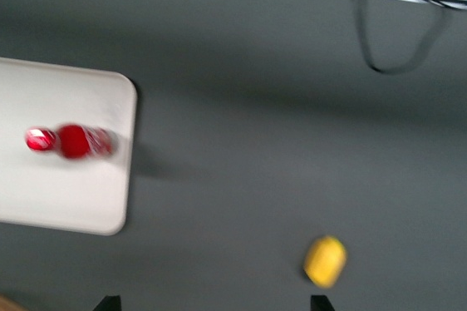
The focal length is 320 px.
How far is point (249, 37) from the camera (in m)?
0.520
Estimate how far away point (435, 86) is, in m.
0.536
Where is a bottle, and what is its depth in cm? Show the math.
Position in the image: (74, 141)
Edges: (70, 123), (70, 158)
Apparent size = 158 − 123 = 35 px
Physical size ≈ 4.6 cm
Depth = focal length × physical size ÷ apparent size = 320 × 4.6 ÷ 35 = 42.1 cm
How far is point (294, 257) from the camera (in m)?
0.561
